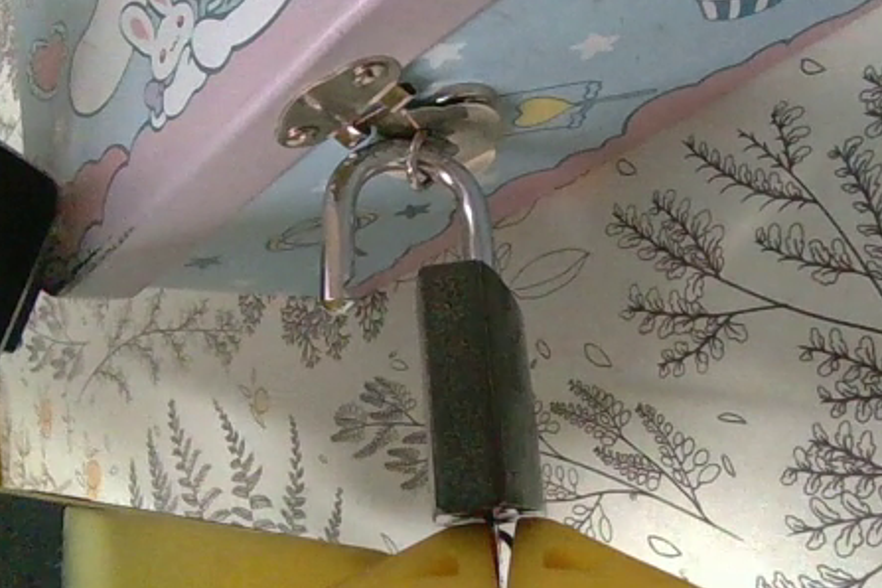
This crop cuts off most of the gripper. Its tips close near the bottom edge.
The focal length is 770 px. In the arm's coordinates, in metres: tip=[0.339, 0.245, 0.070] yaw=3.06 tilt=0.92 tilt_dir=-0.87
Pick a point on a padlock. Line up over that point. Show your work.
Padlock: at (480, 401)
Going straight down, the gripper lands at: (713, 510)
Gap right in the picture ≈ 0.006 m, ignoring height (the point only appears left of the landing spot because of the viewpoint)
Gap up in the picture ≈ 0.020 m
Picture right, in the arm's axes = (cos(yaw), sin(yaw)) = (cos(3.06), sin(3.06)) = (-0.997, 0.082)
Picture up, in the arm's axes = (-sin(yaw), cos(yaw)) = (-0.082, -0.997)
Move = gap right × picture right + gap up × picture up = 0.006 × (-0.997, 0.082) + 0.020 × (-0.082, -0.997) = (-0.008, -0.019) m
New position = tip + move = (0.339, 0.245) + (-0.008, -0.019) = (0.331, 0.226) m
Length of the move = √((-0.008)² + (-0.019)²) = 0.021 m
Lined up before moving (within 0.02 m)? 0.021 ≥ 0.02, so no
